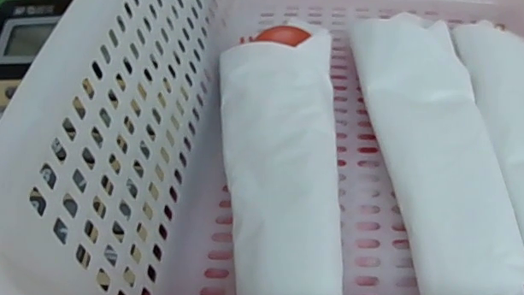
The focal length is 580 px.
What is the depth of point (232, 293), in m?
0.23
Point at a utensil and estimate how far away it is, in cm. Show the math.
Location: (285, 35)
Edge pixels: (261, 31), (307, 38)
Apparent size = sqrt((307 - 261)^2 + (38 - 31)^2) = 47 px
True size ≈ 2.5 cm
Distance = focal length * true size / apparent size = 580 * 2.5 / 47 = 30.9 cm
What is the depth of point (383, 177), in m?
0.26
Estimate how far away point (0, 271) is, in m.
0.14
